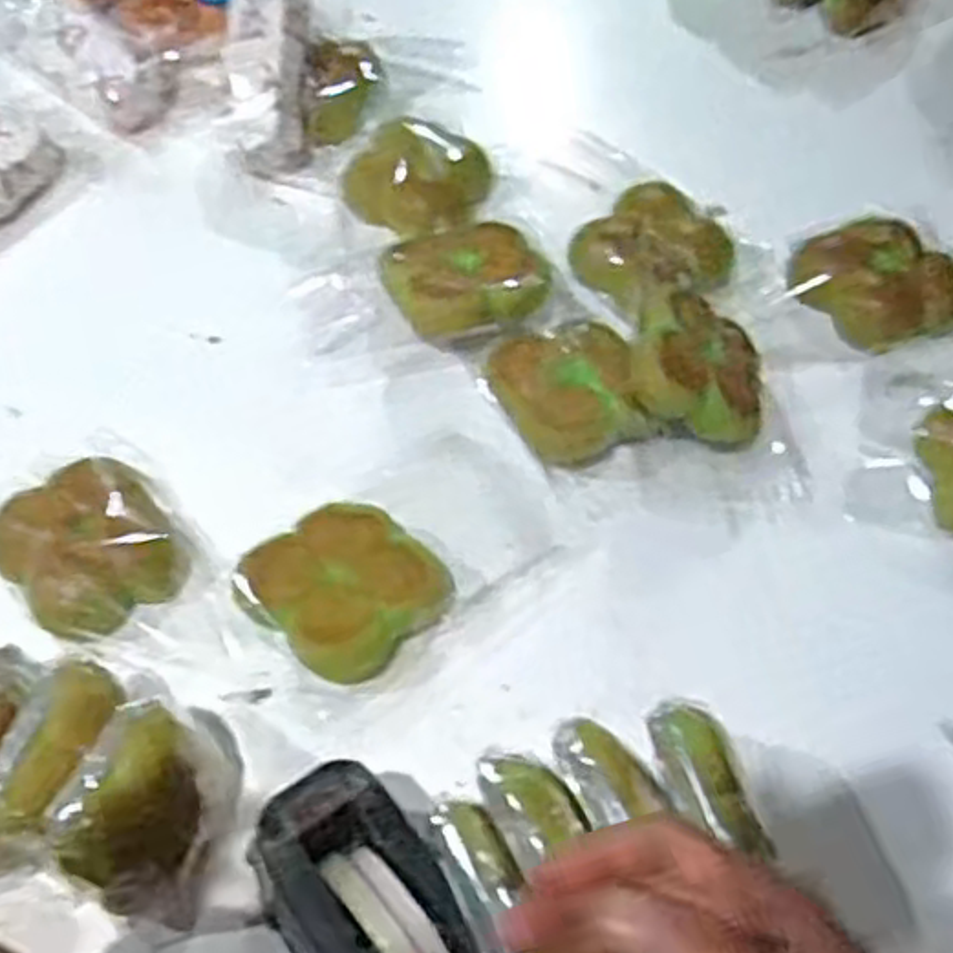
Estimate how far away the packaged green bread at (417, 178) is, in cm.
86.3
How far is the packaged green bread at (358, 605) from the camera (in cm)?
69.8
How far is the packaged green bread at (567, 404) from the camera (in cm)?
76.2
